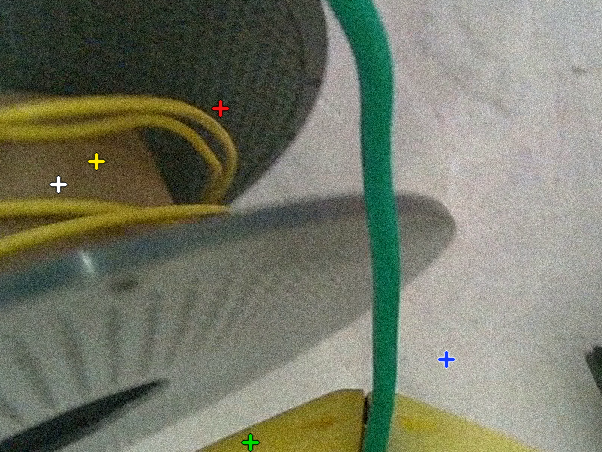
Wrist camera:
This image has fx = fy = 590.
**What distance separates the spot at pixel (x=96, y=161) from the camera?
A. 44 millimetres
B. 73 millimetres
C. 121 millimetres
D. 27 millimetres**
C

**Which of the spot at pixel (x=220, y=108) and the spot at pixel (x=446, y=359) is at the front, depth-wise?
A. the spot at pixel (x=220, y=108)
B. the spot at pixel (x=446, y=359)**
A

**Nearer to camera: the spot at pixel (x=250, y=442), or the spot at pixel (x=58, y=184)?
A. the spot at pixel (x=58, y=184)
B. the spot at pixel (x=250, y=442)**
B

